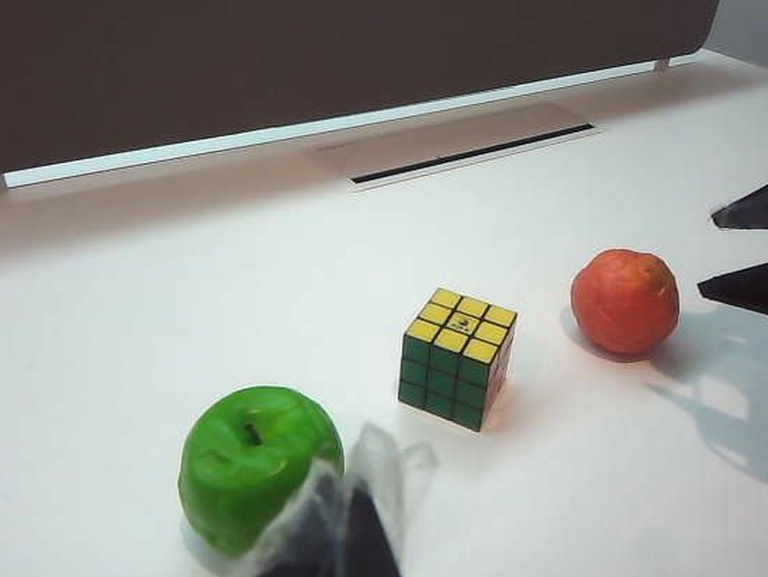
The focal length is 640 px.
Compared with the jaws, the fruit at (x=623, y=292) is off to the right.
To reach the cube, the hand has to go right.
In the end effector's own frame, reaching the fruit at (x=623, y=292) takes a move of 15.8 cm to the right, 16.0 cm down and 30.6 cm forward.
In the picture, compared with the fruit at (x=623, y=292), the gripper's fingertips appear lower.
